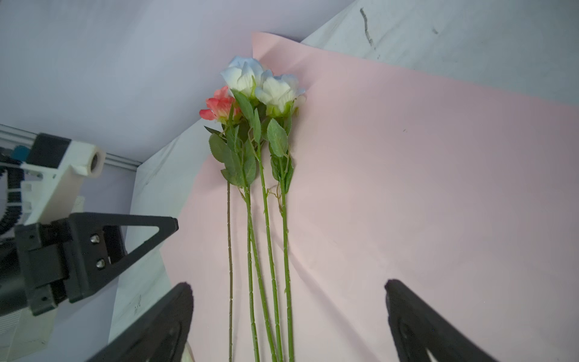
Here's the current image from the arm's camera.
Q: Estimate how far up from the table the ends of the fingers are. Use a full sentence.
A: The fingertips are 16.0 cm off the table.
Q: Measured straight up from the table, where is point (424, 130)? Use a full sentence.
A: Point (424, 130) is 0.0 cm above the table.
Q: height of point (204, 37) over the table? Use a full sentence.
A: Relative to the table, the height of point (204, 37) is 10.5 cm.
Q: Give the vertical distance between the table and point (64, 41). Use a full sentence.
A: Measured up from the table, point (64, 41) is at 25.6 cm.
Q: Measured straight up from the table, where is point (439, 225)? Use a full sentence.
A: Relative to the table, the height of point (439, 225) is 0.0 cm.
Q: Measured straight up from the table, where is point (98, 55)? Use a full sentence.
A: Point (98, 55) is 21.2 cm above the table.
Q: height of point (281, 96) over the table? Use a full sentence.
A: Relative to the table, the height of point (281, 96) is 4.5 cm.
